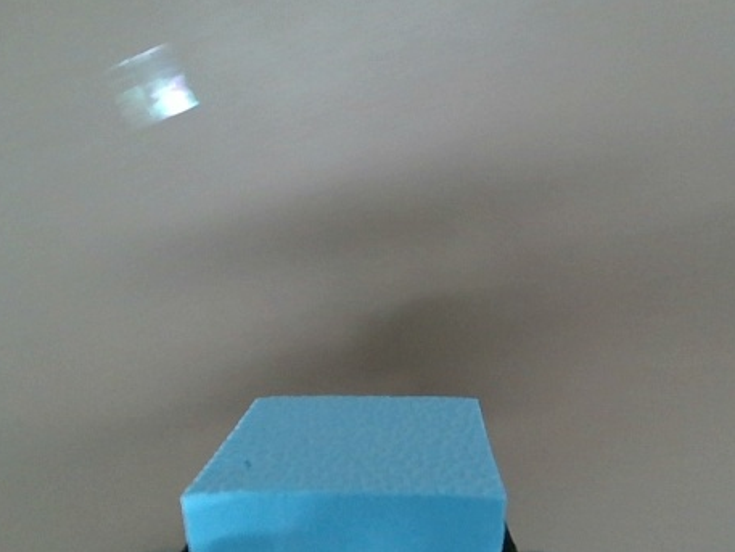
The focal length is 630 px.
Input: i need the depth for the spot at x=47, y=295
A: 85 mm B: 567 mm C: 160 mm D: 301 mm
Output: D
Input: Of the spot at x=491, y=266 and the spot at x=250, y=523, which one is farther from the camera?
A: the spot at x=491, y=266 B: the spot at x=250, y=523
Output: A
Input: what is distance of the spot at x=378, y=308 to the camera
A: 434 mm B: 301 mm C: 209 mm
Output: B
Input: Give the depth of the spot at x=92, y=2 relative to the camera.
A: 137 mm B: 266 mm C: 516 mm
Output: B
